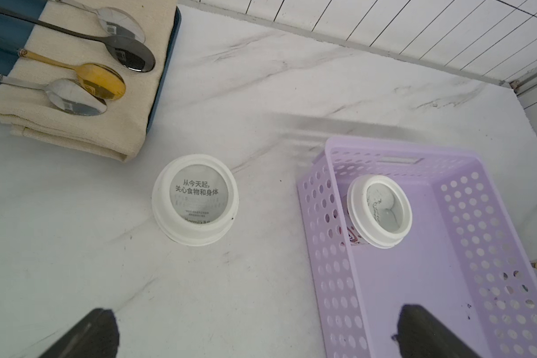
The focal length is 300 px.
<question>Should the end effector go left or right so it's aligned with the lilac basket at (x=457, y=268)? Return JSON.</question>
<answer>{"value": "right"}</answer>
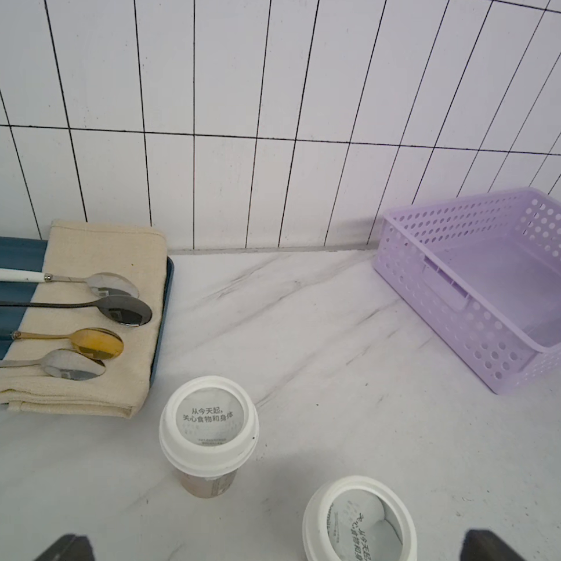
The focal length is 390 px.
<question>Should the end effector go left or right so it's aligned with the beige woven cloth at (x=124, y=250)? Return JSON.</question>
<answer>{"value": "left"}</answer>
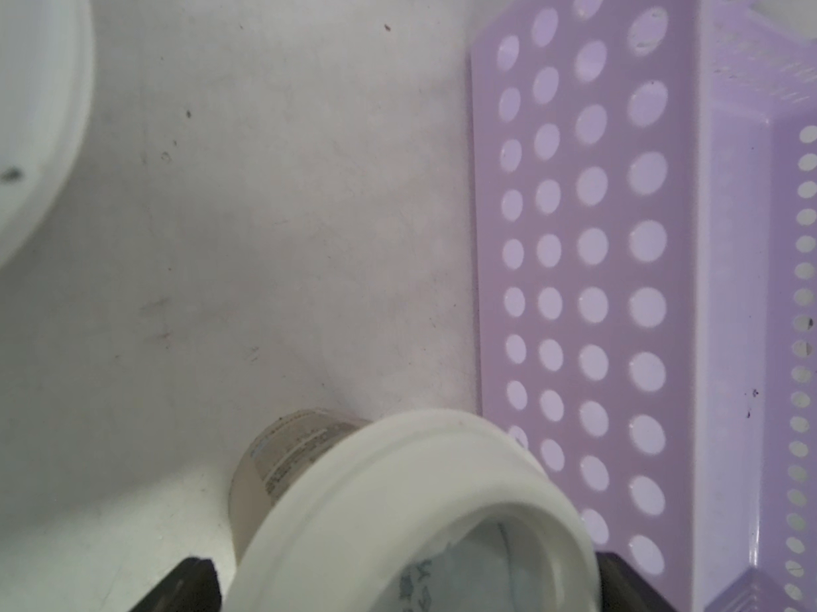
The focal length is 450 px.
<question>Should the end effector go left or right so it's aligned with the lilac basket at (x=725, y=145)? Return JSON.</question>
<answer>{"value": "right"}</answer>
